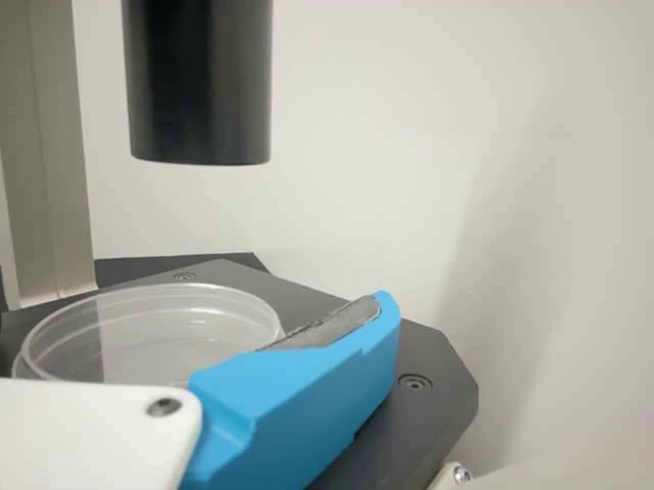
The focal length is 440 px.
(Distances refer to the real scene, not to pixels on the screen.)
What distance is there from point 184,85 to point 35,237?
14.4 centimetres

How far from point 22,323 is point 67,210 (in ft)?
0.225

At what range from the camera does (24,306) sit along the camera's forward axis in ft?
0.736

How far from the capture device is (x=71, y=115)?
230 millimetres

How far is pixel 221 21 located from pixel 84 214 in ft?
0.508

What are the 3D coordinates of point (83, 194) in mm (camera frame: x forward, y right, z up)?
(238, -127, 27)

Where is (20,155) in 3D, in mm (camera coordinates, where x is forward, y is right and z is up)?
(216, -145, 43)

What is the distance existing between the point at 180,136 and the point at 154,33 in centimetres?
2.9

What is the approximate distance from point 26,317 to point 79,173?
0.268 feet

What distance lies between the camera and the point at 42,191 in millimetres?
225

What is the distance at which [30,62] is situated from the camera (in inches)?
8.42

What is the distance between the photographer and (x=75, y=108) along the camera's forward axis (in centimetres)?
23.1

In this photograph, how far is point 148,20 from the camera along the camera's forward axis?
0.129 metres

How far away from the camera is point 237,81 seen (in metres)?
0.138

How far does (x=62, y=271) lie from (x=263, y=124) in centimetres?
15.5

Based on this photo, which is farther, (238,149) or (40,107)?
(40,107)

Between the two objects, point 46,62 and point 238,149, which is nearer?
point 238,149

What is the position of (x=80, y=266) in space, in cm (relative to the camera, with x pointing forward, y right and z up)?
(24.3, -13.1, -1.1)

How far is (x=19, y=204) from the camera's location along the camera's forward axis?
8.59 inches

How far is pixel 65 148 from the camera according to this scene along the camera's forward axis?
0.230 m
